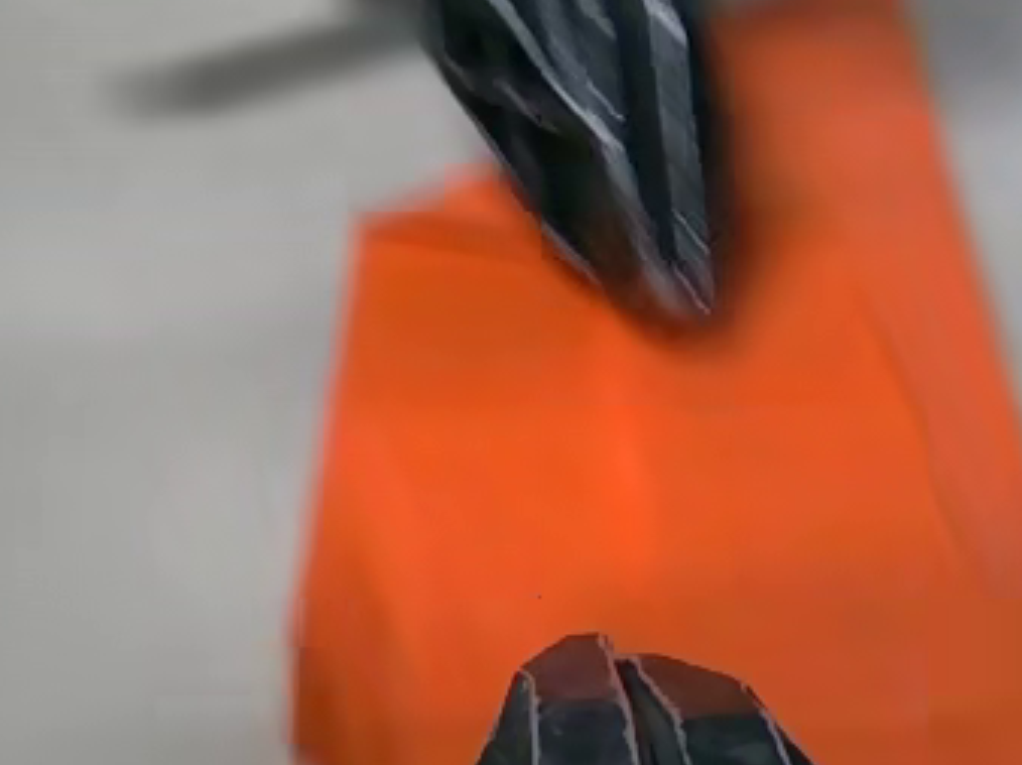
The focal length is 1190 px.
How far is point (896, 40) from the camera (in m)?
0.143
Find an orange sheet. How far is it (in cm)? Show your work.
Location: (787, 503)
Opposite edges: (301, 592), (1006, 385)
Size in the image = sqrt((1006 - 301)^2 + (592 - 385)^2) = 735 px
True size ≈ 7.0 cm
Distance = focal length * true size / size in the image = 1190 * 7.0 / 735 = 11.3 cm
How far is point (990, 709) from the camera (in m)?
0.098
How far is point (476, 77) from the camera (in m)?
0.128
